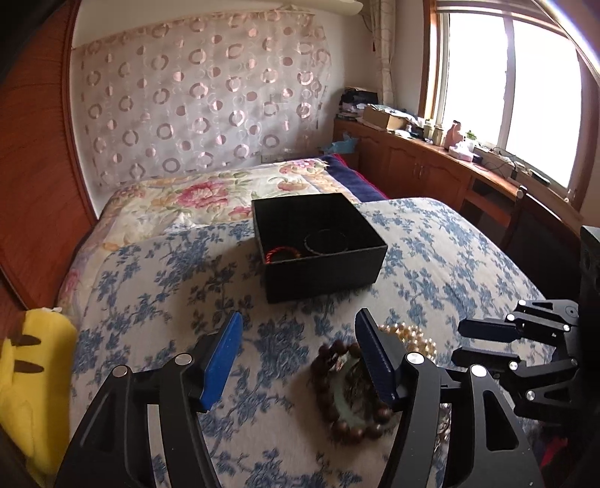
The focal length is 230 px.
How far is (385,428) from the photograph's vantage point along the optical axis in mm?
135

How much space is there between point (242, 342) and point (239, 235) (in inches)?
6.56

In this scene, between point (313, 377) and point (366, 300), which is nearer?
point (313, 377)

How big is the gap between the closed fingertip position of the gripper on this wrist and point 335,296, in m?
0.119

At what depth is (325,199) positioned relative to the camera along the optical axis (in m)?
0.307

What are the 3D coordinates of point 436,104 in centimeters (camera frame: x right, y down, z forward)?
(118.1, -130.2, 141.4)

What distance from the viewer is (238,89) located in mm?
1517

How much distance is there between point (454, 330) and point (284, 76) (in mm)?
2145

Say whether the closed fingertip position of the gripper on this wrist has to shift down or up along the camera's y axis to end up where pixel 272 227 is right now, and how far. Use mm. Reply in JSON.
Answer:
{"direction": "up", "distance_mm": 72}

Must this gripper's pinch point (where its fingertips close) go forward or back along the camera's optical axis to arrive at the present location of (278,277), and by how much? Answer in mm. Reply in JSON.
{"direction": "forward", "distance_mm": 77}

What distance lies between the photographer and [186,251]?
0.292 m

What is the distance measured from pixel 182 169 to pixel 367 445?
7.061 ft

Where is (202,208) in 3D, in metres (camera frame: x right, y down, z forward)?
(-0.428, -0.205, 0.944)

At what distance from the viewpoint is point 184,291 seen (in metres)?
0.237

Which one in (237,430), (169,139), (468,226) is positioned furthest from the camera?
(169,139)

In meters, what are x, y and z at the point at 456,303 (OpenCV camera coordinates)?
(0.194, 0.059, 0.233)

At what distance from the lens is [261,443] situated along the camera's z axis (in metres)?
0.128

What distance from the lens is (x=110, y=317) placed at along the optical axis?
196 millimetres

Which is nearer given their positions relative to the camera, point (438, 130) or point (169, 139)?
point (438, 130)

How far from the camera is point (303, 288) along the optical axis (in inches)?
8.91

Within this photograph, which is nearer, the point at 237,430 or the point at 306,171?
the point at 237,430

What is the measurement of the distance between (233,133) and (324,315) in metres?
1.990

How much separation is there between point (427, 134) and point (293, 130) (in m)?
1.187

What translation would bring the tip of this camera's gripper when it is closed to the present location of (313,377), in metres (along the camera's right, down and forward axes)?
(0.012, 0.067, 0.043)

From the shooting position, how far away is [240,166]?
1.970 meters

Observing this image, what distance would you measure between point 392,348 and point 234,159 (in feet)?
6.985

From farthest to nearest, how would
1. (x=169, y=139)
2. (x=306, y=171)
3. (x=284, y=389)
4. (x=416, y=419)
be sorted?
(x=169, y=139) > (x=306, y=171) > (x=284, y=389) > (x=416, y=419)
